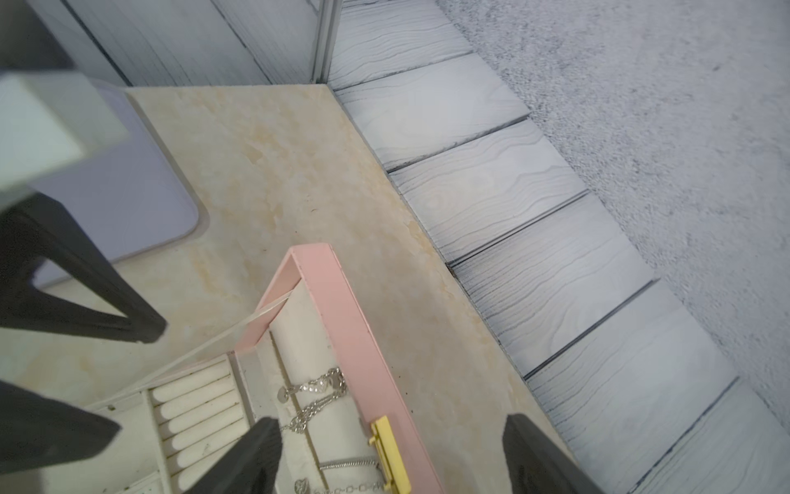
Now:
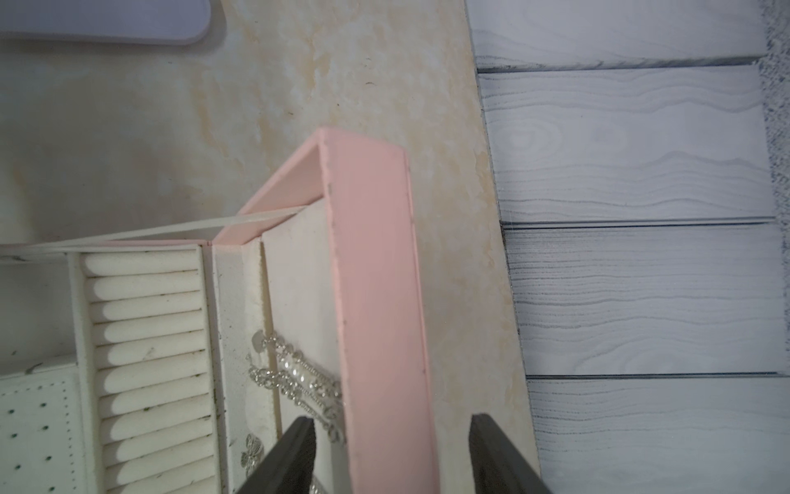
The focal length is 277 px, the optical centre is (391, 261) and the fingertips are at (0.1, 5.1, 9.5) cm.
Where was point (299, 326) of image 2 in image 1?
[309, 366]
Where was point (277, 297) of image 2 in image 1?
[288, 360]
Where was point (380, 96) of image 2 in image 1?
[324, 215]
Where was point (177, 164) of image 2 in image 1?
[193, 313]
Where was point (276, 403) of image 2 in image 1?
[309, 441]
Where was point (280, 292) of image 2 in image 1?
[290, 355]
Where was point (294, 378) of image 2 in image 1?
[312, 403]
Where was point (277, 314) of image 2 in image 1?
[291, 371]
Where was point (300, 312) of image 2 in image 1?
[307, 356]
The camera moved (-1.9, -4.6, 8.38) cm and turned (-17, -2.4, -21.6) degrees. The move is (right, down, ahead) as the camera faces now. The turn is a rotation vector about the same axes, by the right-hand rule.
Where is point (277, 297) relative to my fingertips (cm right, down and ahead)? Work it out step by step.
Same point in image 1: (288, 360)
Lens distortion: small, but non-square pixels can throw off triangulation
Estimated depth ≈ 15.7 cm
Right of the camera = (x - centre x) · depth / focal length = (277 - 391) · 15.7 / 277 = -6.5 cm
Down from the camera = (y - centre y) · depth / focal length = (297 - 261) · 15.7 / 277 = 2.0 cm
Offset = (right, down, depth) - fingertips = (-6.5, 2.0, 15.7) - (0.1, 5.1, 9.5) = (-6.6, -3.1, 6.2) cm
Between the fingers? no
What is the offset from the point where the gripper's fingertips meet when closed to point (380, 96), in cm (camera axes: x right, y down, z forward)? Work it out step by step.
Same point in image 1: (324, 215)
Lens distortion: small, but non-square pixels can throw off triangulation
Estimated depth ≈ 26.5 cm
Right of the camera ≈ -1.0 cm
Down from the camera ≈ -14.7 cm
Offset = (right, down, depth) - fingertips = (-1.0, -14.7, 26.5) - (0.1, 5.1, 9.5) = (-1.1, -19.8, 17.0) cm
Between the fingers? no
